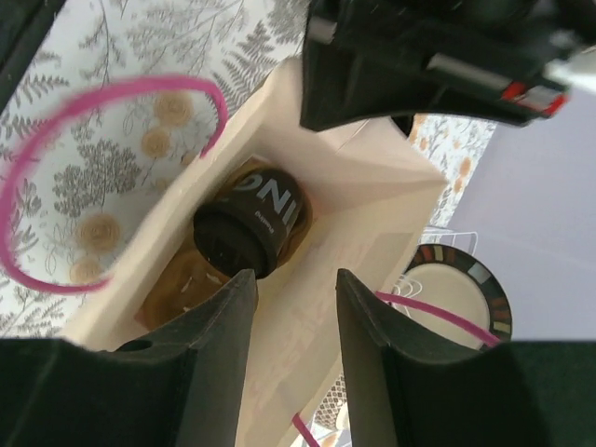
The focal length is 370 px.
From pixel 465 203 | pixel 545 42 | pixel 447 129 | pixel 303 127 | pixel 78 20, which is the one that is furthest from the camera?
pixel 465 203

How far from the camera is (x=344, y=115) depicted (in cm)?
19.7

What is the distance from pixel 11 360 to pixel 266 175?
1.109ft

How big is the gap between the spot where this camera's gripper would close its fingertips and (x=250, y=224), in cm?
18.2

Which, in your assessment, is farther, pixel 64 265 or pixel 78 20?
pixel 64 265

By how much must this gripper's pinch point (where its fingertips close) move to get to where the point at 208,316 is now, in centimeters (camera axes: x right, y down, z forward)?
(-2.1, 0.3, -5.7)

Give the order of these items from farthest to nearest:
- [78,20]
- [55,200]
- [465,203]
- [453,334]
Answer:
[465,203] > [453,334] > [55,200] > [78,20]

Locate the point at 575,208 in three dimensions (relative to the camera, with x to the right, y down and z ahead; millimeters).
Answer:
(494, -35, 646)

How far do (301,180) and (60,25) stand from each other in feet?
0.791

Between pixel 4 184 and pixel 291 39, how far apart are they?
326mm

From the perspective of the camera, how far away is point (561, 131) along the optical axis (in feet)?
2.324

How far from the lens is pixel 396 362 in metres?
0.055

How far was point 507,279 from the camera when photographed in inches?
26.57

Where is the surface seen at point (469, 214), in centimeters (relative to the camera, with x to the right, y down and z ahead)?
(36.0, -2.7, 76.5)

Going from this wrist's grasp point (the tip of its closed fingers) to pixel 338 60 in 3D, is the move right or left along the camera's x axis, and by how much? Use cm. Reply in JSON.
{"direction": "right", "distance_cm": 2.0}

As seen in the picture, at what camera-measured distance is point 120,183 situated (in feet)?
1.180

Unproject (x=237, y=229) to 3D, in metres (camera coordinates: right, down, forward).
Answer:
(-0.054, 0.002, 0.329)

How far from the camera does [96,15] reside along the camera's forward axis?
0.310 m

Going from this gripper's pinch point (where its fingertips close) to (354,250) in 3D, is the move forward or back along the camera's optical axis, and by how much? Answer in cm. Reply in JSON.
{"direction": "forward", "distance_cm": 12.5}

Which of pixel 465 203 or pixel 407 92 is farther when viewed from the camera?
pixel 465 203

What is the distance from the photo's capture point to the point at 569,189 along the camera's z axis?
26.08 inches

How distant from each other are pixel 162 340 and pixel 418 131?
61.7cm

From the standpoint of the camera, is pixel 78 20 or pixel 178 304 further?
pixel 178 304

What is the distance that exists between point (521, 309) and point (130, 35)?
2.328ft

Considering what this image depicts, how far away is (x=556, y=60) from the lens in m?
0.117

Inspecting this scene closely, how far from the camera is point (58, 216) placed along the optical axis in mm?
335

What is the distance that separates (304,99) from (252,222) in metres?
0.152
